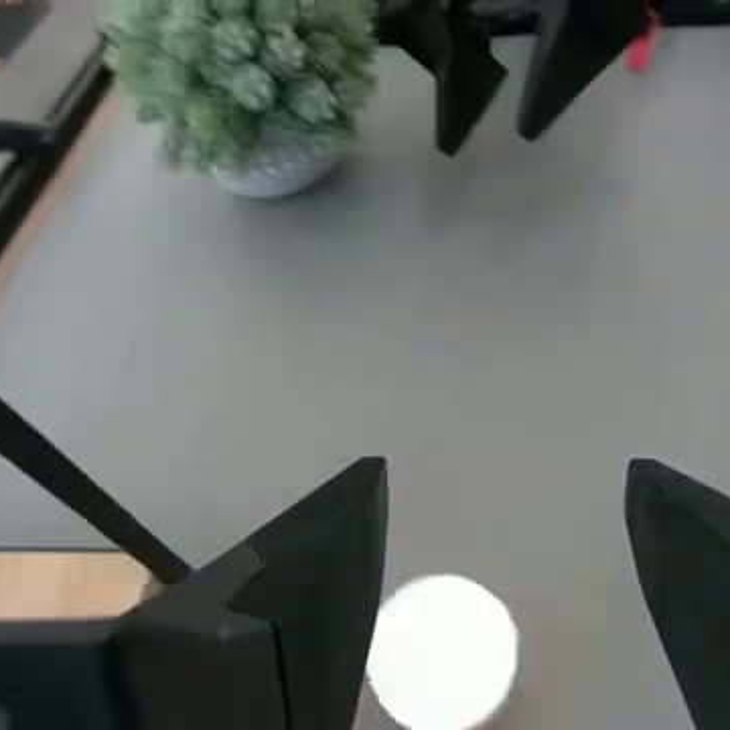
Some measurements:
Question: Where does the white cap at x=445, y=649 sit relative to the end effector, in its frame, along all three axes? (in millimeters) Roughly is fine.
Answer: left 12 mm, down 87 mm, forward 57 mm

